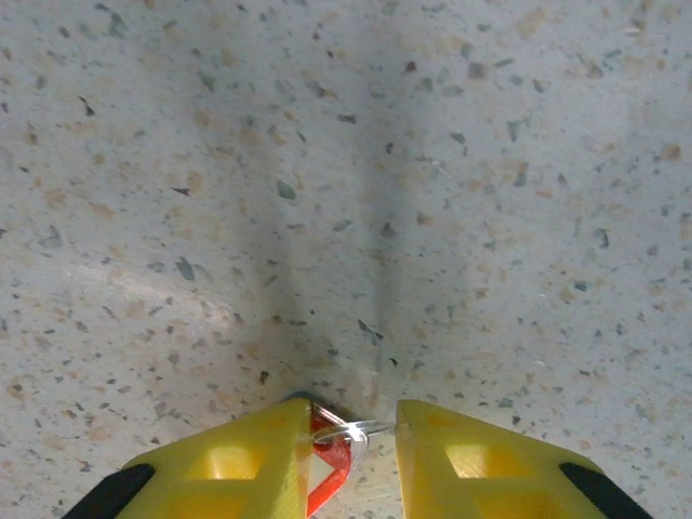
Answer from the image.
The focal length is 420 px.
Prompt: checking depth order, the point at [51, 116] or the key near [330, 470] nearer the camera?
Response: The point at [51, 116] is nearer.

